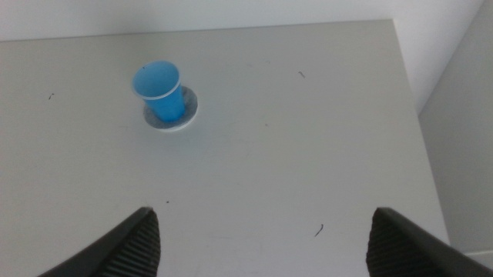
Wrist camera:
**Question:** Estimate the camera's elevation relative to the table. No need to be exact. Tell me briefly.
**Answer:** The lens's height over the table is 450mm.

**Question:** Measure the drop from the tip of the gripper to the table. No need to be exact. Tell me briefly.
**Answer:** To bring its tips level with the table, the hand must descend 332mm.

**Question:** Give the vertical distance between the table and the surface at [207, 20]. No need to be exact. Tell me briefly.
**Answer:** Measured up from the table, the surface at [207, 20] is at 26mm.

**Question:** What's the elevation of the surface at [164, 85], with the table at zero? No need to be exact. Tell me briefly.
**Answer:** Measured up from the table, the surface at [164, 85] is at 71mm.

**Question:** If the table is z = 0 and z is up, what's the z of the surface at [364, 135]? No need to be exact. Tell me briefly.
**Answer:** The surface at [364, 135] is 0mm above the table.

